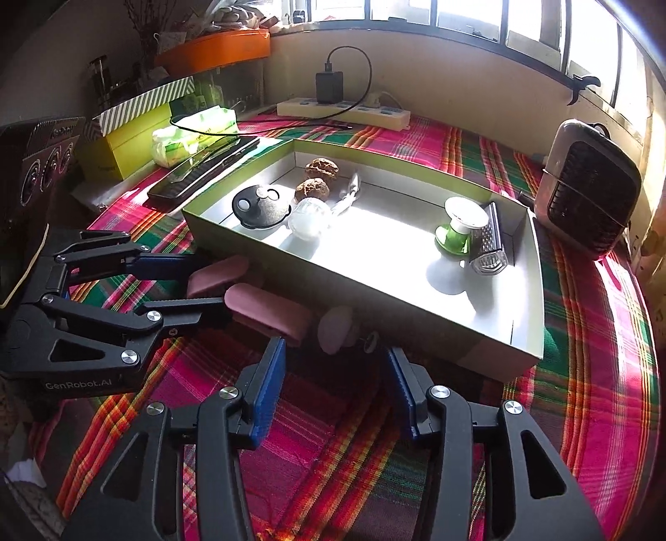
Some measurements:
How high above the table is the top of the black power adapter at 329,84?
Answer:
about 9.1 cm
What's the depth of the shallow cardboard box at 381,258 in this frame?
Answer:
about 17.5 cm
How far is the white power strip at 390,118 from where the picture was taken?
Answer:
about 34.8 cm
